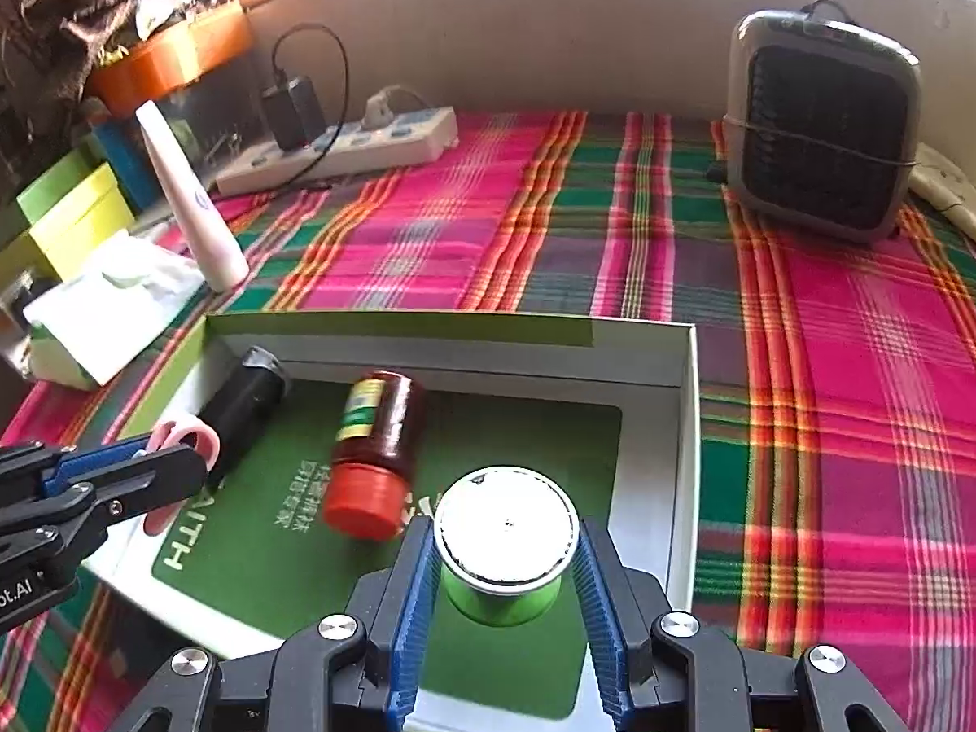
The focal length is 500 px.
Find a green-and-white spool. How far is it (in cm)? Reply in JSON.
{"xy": [506, 528], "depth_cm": 10.8}
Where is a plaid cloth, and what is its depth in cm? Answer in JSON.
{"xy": [895, 499], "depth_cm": 14.8}
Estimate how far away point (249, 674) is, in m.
0.068
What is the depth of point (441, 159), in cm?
38.1
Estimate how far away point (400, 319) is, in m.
0.203
